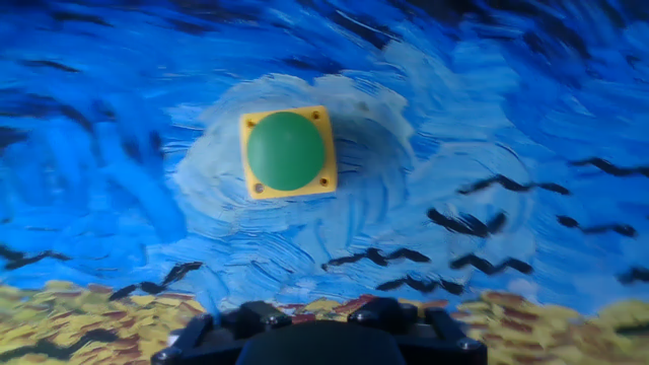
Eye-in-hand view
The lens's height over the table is 16.1 in.
